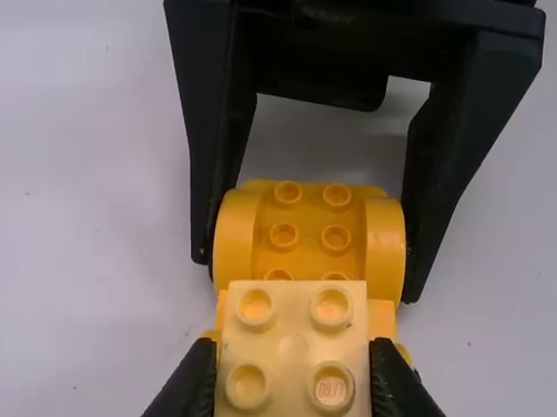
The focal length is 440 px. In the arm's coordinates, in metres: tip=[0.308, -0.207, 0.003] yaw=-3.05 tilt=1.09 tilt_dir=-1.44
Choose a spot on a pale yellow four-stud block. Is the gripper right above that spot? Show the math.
Pale yellow four-stud block: at (294, 322)
Going straight down, the gripper lands at: (298, 366)
Gap right in the picture ≈ -0.001 m
Gap up in the picture ≈ 0.008 m
Picture right, in the arm's axes = (cos(yaw), sin(yaw)) = (cos(-3.05), sin(-3.05)) = (-0.996, -0.091)
Picture up, in the arm's axes = (-sin(yaw), cos(yaw)) = (0.091, -0.996)
Move = gap right × picture right + gap up × picture up = -0.001 × (-0.996, -0.091) + 0.008 × (0.091, -0.996) = (0.002, -0.008) m
Target = tip + move = (0.308, -0.207) + (0.002, -0.008) = (0.310, -0.215) m
Distance to move = √(0.002² + (-0.008)²) = 0.008 m
Lined up (within 0.02 m)? 0.008 < 0.02, so yes
